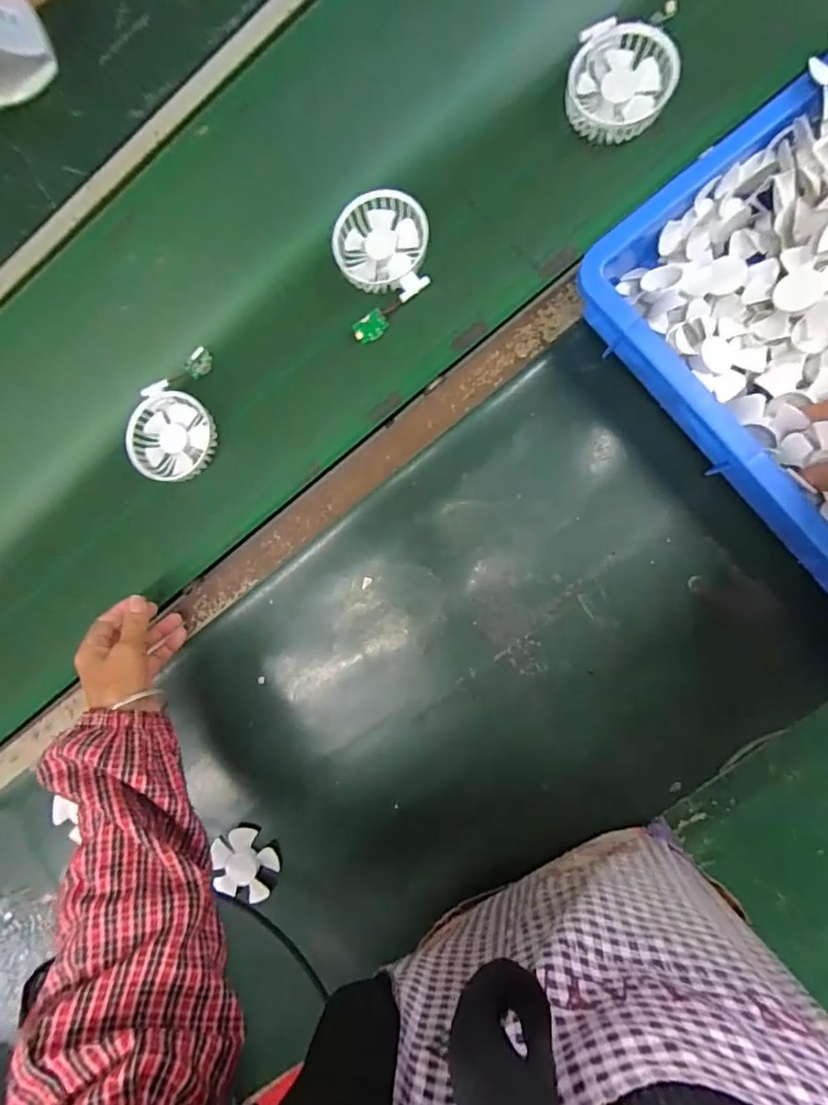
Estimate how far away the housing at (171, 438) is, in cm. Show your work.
Edges: (164, 380), (164, 483)
Actual size ≈ 10.6 cm
Apparent size = 483 − 380 = 103 px
Focal length ≈ 530 px
Depth = focal length × actual size ÷ apparent size = 530 × 10.6 ÷ 103 = 54.5 cm
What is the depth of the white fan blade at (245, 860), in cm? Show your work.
Edges: (247, 823), (247, 904)
Actual size ≈ 8.3 cm
Apparent size = 904 − 823 = 81 px
Depth = focal length × actual size ÷ apparent size = 530 × 8.3 ÷ 81 = 54.3 cm
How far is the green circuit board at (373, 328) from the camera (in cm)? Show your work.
Edges: (355, 340), (387, 316)
Actual size ≈ 3.9 cm
Apparent size = √((387 − 355)² + (340 − 316)²) = 40 px
Depth = focal length × actual size ÷ apparent size = 530 × 3.9 ÷ 40 = 51.7 cm
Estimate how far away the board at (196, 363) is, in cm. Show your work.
Edges: (209, 350), (190, 377)
Actual size ≈ 3.4 cm
Apparent size = √((209 − 190)² + (377 − 350)²) = 33 px
Depth = focal length × actual size ÷ apparent size = 530 × 3.4 ÷ 33 = 54.6 cm
